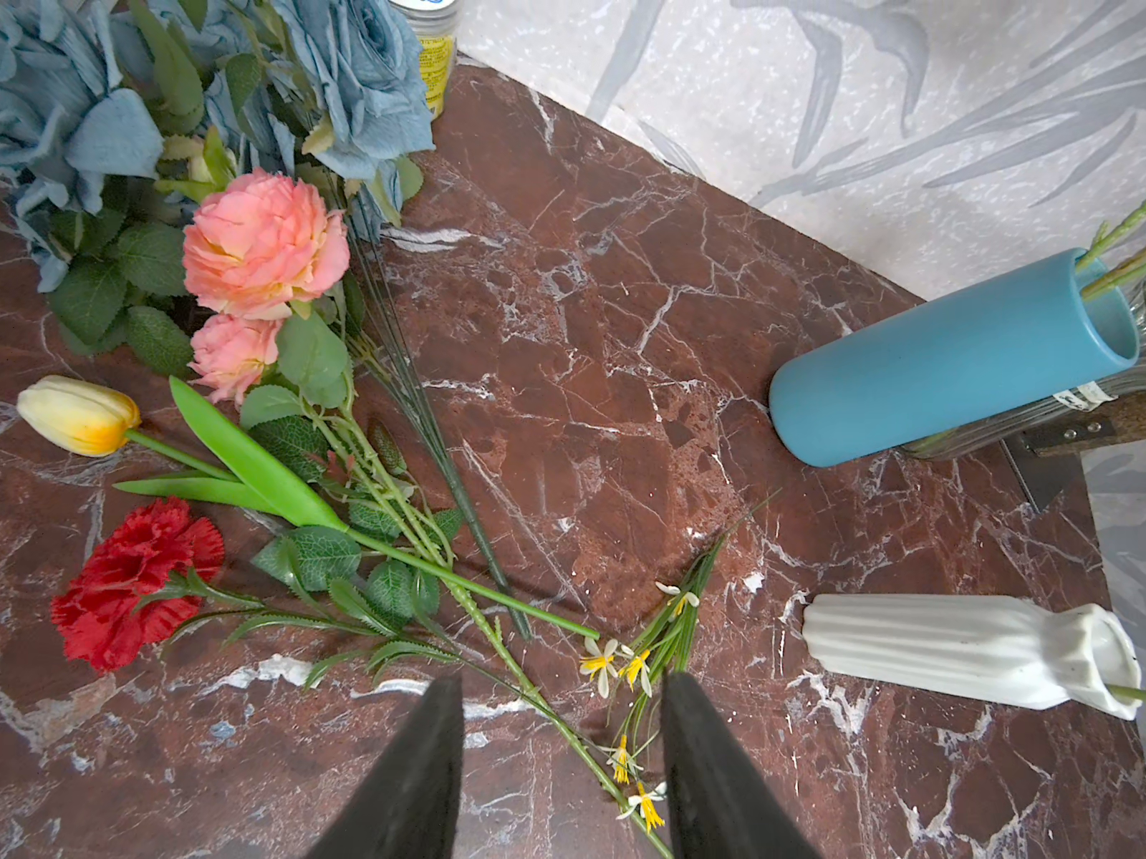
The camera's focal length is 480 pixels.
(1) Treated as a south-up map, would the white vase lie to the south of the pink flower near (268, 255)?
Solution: no
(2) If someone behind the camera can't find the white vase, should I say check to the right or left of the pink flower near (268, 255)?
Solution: right
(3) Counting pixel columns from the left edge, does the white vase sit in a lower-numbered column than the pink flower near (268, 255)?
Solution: no
